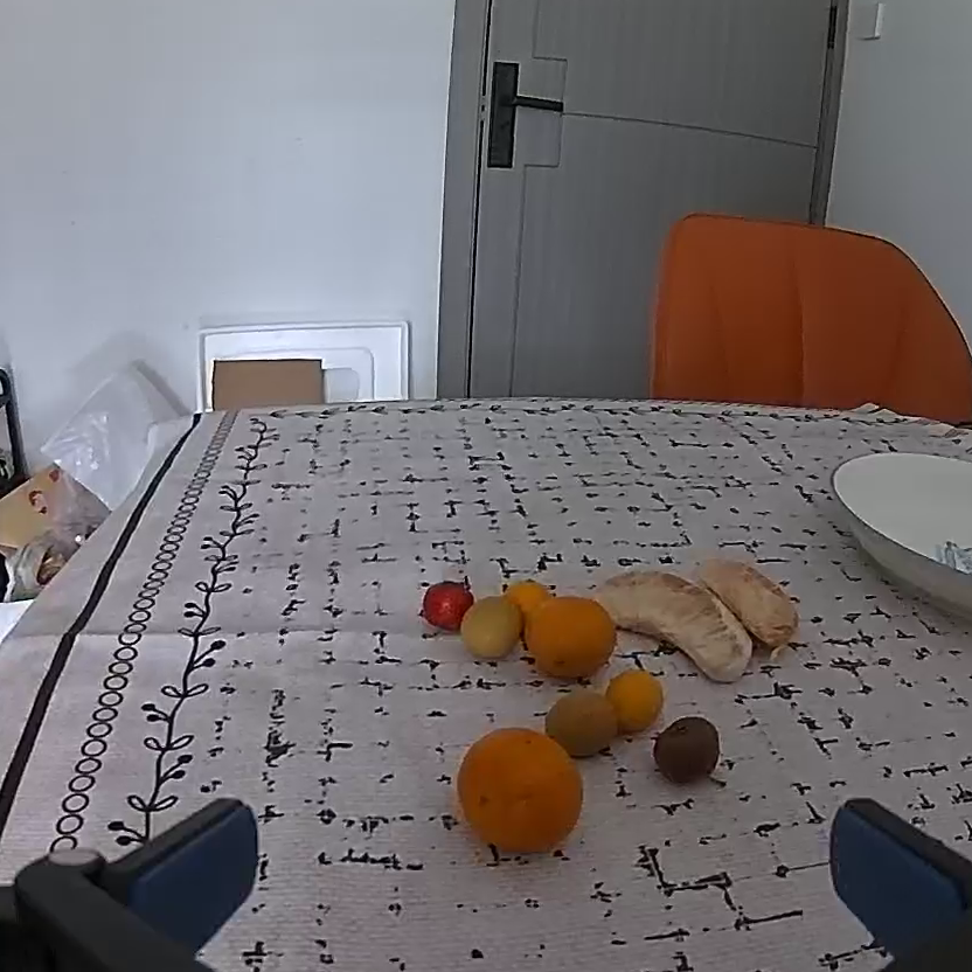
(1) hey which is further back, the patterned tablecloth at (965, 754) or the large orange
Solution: The patterned tablecloth.
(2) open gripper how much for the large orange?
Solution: 0.042m.
